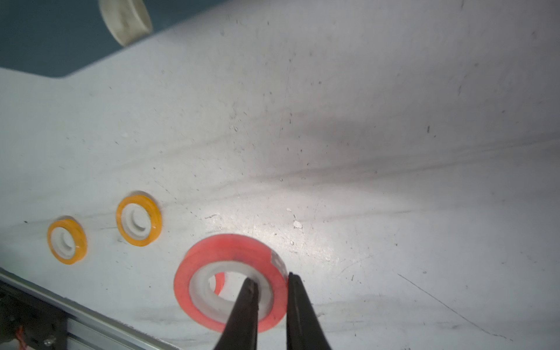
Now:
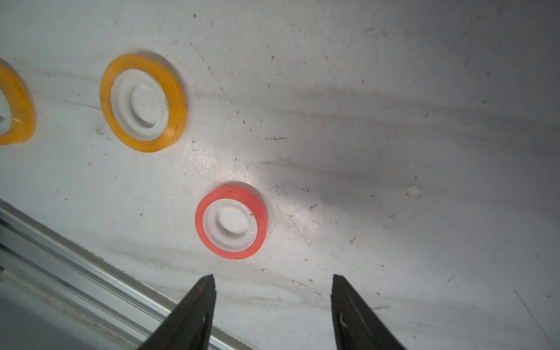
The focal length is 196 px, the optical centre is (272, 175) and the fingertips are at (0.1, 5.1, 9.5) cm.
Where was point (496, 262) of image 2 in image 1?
[374, 256]
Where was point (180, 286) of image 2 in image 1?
[184, 335]
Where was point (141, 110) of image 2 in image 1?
[138, 222]
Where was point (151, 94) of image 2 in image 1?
[141, 212]
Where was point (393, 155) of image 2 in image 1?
[276, 207]
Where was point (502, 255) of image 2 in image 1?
[374, 250]
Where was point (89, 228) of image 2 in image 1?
[122, 306]
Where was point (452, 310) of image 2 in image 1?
[368, 303]
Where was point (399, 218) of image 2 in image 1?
[297, 243]
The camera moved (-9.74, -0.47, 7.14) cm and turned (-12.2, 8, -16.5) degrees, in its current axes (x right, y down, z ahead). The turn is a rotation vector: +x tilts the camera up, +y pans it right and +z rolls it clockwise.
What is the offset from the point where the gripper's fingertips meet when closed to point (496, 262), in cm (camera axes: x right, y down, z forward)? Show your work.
Same point in image 1: (374, 256)
Lens distortion: small
Corrected for the turn = (374, 256) rotated by (12.2, -8, 16.5) degrees = (318, 227)
Disparity in x = 318 - 496 = -178 px
Pixels from centre = 318 - 272 = 46 px
Depth = (focal length * move right - pixels from centre * move ahead) / disparity = (196 * (-9.74) - 46 * 7.14) / (-178) = (-1909.04 - 328.44) / (-178) = -2237.48 / (-178) = 12.6 cm
Right of the camera ≈ 14.4 cm
Down from the camera ≈ 5.2 cm
From the fingertips = (right, down, depth) - fingertips = (14.4, 5.2, 12.6) - (0.1, 5.1, 9.5) = (14.3, 0.1, 3.1) cm
Between the fingers? no
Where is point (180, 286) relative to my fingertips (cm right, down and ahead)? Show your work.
Same point in image 1: (184, 335)
Lens distortion: small
Corrected for the turn = (184, 335) rotated by (12.2, -8, 16.5) degrees = (127, 253)
Disparity in x = 127 - 180 = -53 px
Pixels from centre = 127 - 272 = -145 px
Depth = (focal length * move right - pixels from centre * move ahead) / disparity = (196 * (-9.74) - (-145) * 7.14) / (-53) = (-1909.04 - (-1035.3)) / (-53) = -873.74 / (-53) = 16.5 cm
Right of the camera ≈ -7.7 cm
Down from the camera ≈ 8.8 cm
From the fingertips = (right, down, depth) - fingertips = (-7.7, 8.8, 16.5) - (0.1, 5.1, 9.5) = (-7.8, 3.7, 7.0) cm
Between the fingers? no
